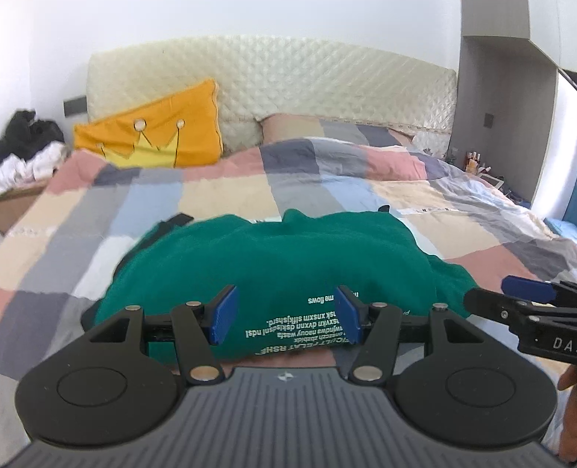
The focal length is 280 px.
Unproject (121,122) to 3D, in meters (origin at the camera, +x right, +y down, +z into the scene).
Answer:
(-0.641, -0.424, 0.878)

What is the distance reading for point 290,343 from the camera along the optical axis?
0.310m

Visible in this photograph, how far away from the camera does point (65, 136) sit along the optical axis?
1017 millimetres

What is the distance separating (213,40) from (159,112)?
1.263 feet

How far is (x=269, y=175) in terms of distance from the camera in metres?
0.815

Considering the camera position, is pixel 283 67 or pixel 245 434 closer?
pixel 245 434

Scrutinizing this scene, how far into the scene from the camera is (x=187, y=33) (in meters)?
0.915

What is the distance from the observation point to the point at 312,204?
699mm

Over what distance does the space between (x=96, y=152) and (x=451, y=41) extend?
182.7 centimetres

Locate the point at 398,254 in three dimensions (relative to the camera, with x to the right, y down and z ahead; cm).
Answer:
(14.5, 2.8, 35.2)

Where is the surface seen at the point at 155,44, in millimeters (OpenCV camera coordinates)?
(-555, -790, 871)

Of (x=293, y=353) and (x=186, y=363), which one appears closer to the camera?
(x=186, y=363)

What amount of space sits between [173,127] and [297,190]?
534mm

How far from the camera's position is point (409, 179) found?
901 mm

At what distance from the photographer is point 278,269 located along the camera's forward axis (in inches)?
12.03

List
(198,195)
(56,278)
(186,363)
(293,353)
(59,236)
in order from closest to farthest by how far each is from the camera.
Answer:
(186,363), (293,353), (56,278), (59,236), (198,195)

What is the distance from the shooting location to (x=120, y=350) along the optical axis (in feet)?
0.208

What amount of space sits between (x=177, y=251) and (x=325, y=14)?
4.059 ft

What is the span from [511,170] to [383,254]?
63.13 inches

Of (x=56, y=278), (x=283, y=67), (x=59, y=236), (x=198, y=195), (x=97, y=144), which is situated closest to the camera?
(x=56, y=278)

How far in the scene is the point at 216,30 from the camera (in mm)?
935

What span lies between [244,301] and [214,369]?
0.235 metres

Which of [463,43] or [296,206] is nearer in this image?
[296,206]
